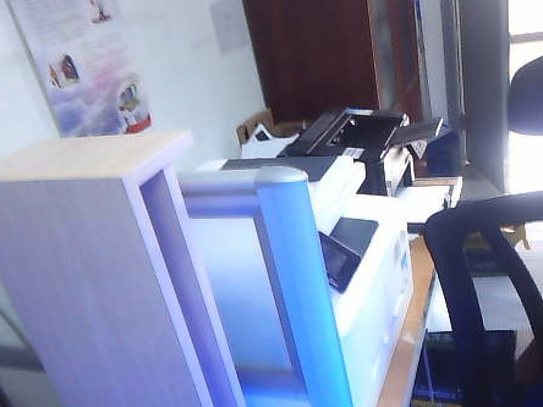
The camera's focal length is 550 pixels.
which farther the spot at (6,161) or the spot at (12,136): The spot at (12,136).
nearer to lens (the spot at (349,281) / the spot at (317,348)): The spot at (317,348).
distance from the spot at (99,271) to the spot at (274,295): 8 inches.
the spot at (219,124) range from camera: 68 inches.
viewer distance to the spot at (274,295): 26 inches.
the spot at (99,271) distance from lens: 22 inches.
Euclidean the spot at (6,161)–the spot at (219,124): 45 inches.
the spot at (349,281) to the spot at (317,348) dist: 6 inches.
